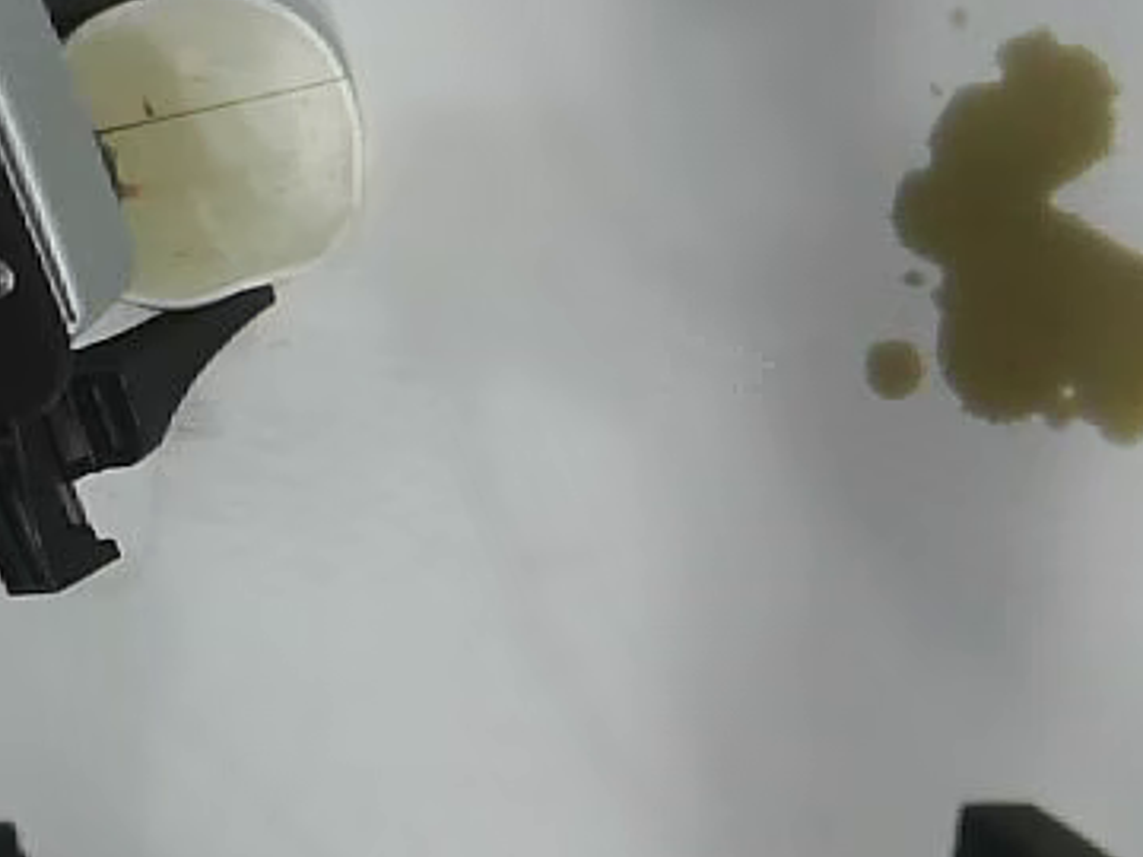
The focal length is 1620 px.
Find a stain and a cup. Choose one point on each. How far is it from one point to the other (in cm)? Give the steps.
Stain: pixel (1052, 303), depth ≈ 30.1 cm
Cup: pixel (227, 138), depth ≈ 37.9 cm
Offset across the image ≈ 17.0 cm
Depth offset = 37.9 - 30.1 = 7.8 cm
Distance = √(offset across the image² + depth offset²) = √(17.0² + 7.8²) = 18.7 cm
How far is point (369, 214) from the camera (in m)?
0.397
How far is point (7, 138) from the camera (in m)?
0.257
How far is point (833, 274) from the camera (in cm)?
32.6
